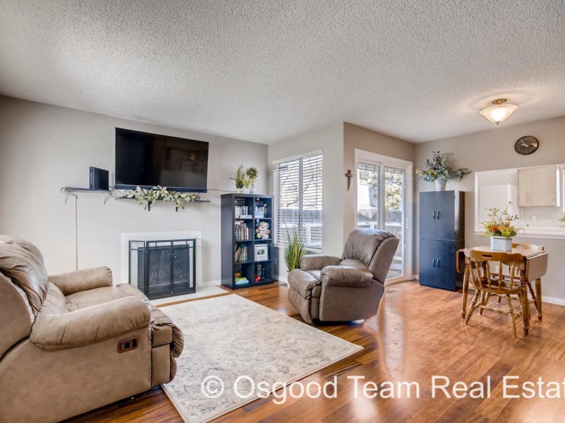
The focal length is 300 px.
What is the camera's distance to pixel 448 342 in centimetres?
276

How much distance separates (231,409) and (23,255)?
158 cm

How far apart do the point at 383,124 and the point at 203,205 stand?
10.1ft

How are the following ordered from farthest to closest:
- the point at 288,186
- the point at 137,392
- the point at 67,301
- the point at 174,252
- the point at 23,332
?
the point at 288,186 → the point at 174,252 → the point at 67,301 → the point at 137,392 → the point at 23,332

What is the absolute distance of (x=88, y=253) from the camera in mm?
3933

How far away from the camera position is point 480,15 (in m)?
2.02

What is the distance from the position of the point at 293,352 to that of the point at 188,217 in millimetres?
2977

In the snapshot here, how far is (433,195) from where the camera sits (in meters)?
5.01

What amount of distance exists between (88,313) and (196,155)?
3.29 meters

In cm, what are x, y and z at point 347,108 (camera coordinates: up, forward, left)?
(129, 381, -81)

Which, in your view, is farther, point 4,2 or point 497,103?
point 497,103

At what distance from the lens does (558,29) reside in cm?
216

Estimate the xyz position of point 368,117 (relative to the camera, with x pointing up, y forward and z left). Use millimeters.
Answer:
(1289, 4176, -1176)

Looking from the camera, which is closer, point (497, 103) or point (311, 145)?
point (497, 103)

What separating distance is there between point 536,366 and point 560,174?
135 inches

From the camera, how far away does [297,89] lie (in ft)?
10.6

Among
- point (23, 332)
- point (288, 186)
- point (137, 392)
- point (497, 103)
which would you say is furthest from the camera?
point (288, 186)

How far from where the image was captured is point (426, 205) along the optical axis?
16.7 ft

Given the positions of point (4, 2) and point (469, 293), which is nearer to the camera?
point (4, 2)

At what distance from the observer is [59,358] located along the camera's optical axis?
1.63 metres

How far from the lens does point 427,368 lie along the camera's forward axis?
2.30m

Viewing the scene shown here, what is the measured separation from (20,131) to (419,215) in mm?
5762

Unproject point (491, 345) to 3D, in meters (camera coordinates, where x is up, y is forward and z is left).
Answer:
(-1.19, 2.71, -1.86)
